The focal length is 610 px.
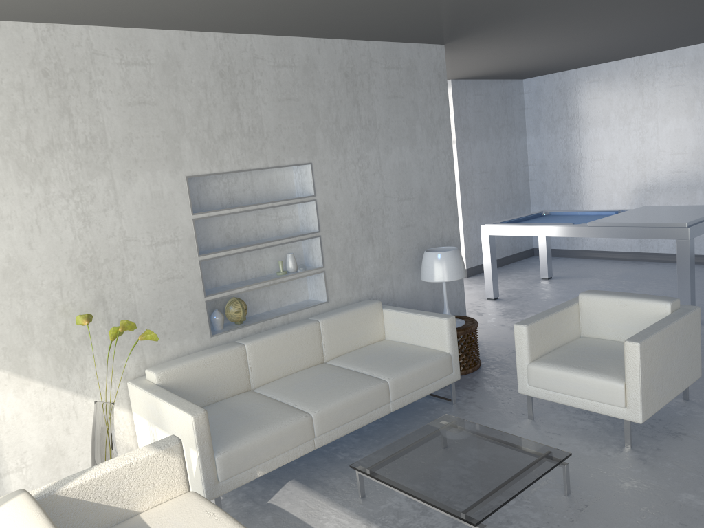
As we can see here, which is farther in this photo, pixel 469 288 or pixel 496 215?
pixel 496 215

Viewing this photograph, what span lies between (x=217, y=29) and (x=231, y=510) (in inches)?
106

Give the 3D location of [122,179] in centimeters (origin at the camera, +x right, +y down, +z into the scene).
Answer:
(-126, -47, 334)

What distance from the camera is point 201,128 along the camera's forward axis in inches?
143

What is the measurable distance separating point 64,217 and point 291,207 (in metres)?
1.59

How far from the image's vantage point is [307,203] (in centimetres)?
428

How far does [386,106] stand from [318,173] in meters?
0.84

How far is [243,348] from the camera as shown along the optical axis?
143 inches

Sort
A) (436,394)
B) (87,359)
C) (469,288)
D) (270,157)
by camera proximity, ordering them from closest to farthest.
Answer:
1. (87,359)
2. (270,157)
3. (436,394)
4. (469,288)

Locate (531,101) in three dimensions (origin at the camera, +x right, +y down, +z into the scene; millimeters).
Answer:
(2485, -2256, 8460)

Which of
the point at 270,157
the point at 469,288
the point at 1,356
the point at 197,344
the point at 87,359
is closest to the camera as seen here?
the point at 1,356

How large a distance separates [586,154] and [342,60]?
4859 mm

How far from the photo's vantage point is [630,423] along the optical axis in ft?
10.5

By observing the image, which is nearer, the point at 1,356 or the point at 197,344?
the point at 1,356

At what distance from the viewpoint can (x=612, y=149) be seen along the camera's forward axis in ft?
25.4

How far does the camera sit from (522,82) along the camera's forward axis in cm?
848

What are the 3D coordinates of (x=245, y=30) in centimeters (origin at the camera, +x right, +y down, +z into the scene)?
(-65, -142, 370)

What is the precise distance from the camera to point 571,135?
811 cm

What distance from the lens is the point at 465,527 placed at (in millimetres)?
2711

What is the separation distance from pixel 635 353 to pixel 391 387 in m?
1.34

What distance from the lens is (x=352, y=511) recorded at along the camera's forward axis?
2938 millimetres

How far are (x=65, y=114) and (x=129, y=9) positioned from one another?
24.8 inches
